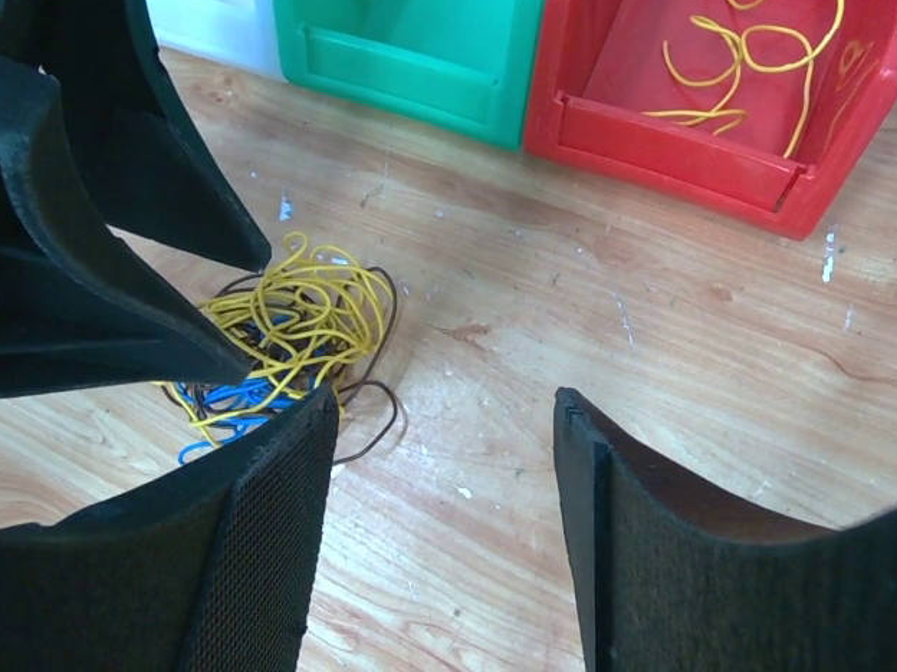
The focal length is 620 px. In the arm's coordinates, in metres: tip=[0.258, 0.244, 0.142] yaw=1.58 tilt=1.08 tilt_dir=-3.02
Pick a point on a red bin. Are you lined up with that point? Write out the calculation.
Red bin: pixel (601, 79)
Spot straight below the gripper: (515, 426)
Gap right in the picture ≈ 0.043 m
Gap up in the picture ≈ 0.159 m
Picture right, in the arm's axes = (cos(yaw), sin(yaw)) = (cos(1.58), sin(1.58)) = (-0.009, 1.000)
Picture up, in the arm's axes = (-sin(yaw), cos(yaw)) = (-1.000, -0.009)
Move = gap right · picture right + gap up · picture up = 0.043 · (-0.009, 1.000) + 0.159 · (-1.000, -0.009) = (-0.159, 0.042) m
Goal = tip + move = (0.258, 0.244) + (-0.159, 0.042) = (0.099, 0.286) m
Length of the move = √((-0.159)² + 0.042²) = 0.164 m
Lined up (within 0.02 m)? 0.164 ≥ 0.02, so no
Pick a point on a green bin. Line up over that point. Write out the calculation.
Green bin: pixel (403, 26)
Spot straight below the gripper: (515, 426)
Gap right in the picture ≈ -0.055 m
Gap up in the picture ≈ 0.203 m
Picture right, in the arm's axes = (cos(yaw), sin(yaw)) = (cos(1.58), sin(1.58)) = (-0.009, 1.000)
Picture up, in the arm's axes = (-sin(yaw), cos(yaw)) = (-1.000, -0.009)
Move = gap right · picture right + gap up · picture up = -0.055 · (-0.009, 1.000) + 0.203 · (-1.000, -0.009) = (-0.203, -0.057) m
Goal = tip + move = (0.258, 0.244) + (-0.203, -0.057) = (0.055, 0.187) m
Length of the move = √((-0.203)² + (-0.057)²) = 0.211 m
Lined up before moving (within 0.02 m)? 0.211 ≥ 0.02, so no
